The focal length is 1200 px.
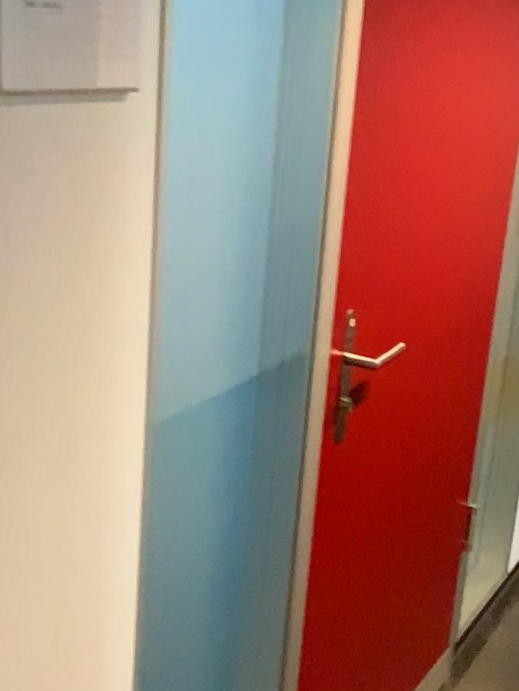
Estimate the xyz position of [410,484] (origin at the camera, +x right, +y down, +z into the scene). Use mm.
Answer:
(315, 291, 2495)

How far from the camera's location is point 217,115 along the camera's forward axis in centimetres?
164

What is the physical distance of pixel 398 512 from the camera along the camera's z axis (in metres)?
2.45

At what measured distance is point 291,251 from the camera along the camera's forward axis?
1836mm

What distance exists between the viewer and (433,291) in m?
2.33

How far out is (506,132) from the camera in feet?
8.02

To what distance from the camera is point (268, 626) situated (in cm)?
196

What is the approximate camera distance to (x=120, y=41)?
1222 millimetres

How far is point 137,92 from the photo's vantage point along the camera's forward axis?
1259mm

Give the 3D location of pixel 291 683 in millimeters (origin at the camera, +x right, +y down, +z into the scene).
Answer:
(53, 578, 2035)

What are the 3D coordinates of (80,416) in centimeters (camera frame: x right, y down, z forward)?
(-19, 8, 131)

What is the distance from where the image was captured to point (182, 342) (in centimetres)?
168

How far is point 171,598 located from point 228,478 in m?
0.20
